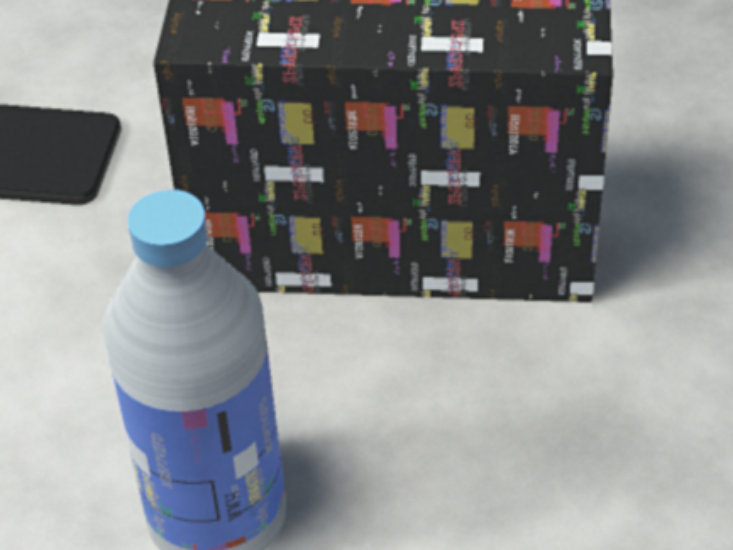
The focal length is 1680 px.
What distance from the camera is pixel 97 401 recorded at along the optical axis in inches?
33.72

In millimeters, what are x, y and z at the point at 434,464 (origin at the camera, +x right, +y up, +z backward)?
(33, -93, -822)

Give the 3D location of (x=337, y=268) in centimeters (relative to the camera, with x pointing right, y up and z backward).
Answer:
(-1.5, 0.4, -88.3)

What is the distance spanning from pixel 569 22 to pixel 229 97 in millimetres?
166

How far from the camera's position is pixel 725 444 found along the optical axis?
82.4 centimetres

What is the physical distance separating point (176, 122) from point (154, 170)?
0.16 m

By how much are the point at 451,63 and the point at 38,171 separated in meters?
0.29

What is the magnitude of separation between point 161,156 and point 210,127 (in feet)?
0.55

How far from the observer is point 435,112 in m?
0.80

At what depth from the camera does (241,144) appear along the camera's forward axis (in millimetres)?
822

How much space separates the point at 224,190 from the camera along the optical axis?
84.7 centimetres

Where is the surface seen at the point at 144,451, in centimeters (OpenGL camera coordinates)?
(-9.6, -7.6, -73.1)

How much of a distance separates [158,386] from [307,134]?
178mm

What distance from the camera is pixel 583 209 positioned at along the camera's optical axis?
0.84m

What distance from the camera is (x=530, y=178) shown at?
0.82m

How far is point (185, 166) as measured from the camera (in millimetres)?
836

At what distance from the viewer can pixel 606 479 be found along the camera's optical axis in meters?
0.81

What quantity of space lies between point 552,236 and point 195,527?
0.24m
